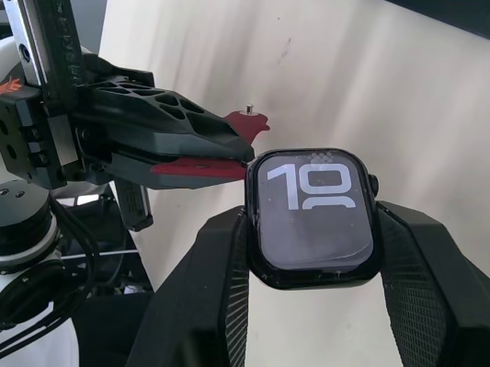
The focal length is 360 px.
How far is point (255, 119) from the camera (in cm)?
18.4
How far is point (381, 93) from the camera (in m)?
0.143
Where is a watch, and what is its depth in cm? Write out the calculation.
Position in the image: (315, 219)
Opposite edges: (310, 149), (316, 287)
Apparent size = √((316 − 310)² + (287 − 149)²) = 138 px
Real size ≈ 3.8 cm
Depth = focal length × real size / apparent size = 360 × 3.8 / 138 = 9.9 cm
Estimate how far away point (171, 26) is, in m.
0.354
